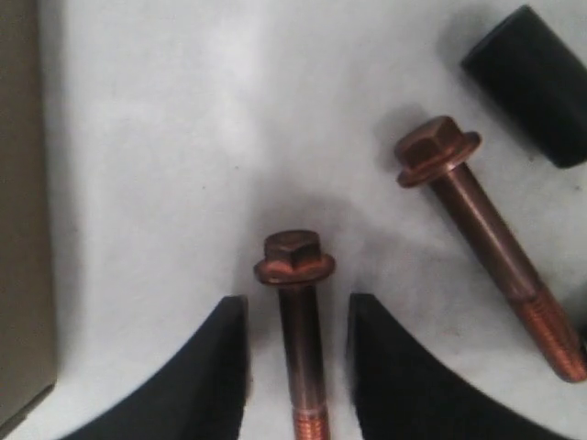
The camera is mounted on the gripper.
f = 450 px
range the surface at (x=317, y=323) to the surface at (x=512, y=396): 5.6 cm
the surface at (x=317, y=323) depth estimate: 11.6 cm
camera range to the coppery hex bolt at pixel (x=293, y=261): 10.5 cm
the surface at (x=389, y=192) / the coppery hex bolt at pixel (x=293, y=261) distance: 3.1 cm
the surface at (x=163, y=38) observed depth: 11.4 cm
